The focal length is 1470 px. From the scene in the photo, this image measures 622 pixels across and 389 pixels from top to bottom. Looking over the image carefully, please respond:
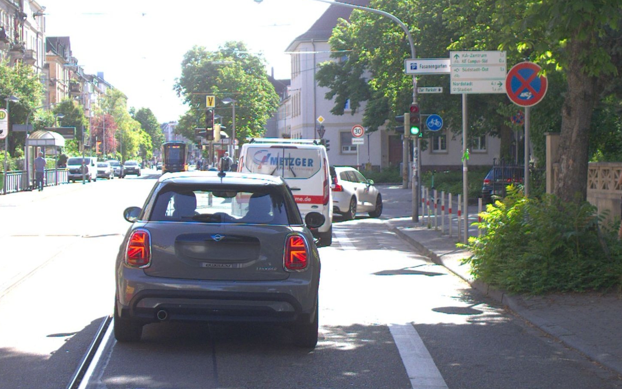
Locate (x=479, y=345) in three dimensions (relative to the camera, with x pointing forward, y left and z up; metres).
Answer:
(13.05, -1.49, -1.33)

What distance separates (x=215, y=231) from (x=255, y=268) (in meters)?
0.43

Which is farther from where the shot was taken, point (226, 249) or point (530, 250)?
point (530, 250)

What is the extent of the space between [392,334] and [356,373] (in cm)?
269

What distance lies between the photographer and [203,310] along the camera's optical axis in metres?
11.5

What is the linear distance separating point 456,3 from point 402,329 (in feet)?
140

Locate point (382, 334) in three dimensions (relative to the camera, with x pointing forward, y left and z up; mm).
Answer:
(13679, -664, -1287)

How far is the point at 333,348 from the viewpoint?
40.5 feet

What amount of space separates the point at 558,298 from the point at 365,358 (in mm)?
5616

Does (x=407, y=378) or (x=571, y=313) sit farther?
(x=571, y=313)

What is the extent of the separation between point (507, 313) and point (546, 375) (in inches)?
203

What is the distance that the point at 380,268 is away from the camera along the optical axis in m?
22.8

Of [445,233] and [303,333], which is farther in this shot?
[445,233]

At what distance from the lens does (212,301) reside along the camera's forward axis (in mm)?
11470

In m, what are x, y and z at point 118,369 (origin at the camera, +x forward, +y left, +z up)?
(10.72, 1.41, -1.28)

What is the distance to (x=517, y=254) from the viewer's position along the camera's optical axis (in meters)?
18.1

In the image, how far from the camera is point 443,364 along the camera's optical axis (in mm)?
11657

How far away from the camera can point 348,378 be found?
1066 centimetres

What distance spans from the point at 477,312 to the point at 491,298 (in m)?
1.82

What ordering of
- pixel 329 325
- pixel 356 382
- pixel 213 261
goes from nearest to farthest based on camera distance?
pixel 356 382
pixel 213 261
pixel 329 325

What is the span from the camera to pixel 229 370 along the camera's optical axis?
10.8 meters

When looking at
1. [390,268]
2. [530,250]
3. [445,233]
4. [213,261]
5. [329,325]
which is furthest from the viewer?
[445,233]

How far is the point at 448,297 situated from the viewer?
17746 millimetres
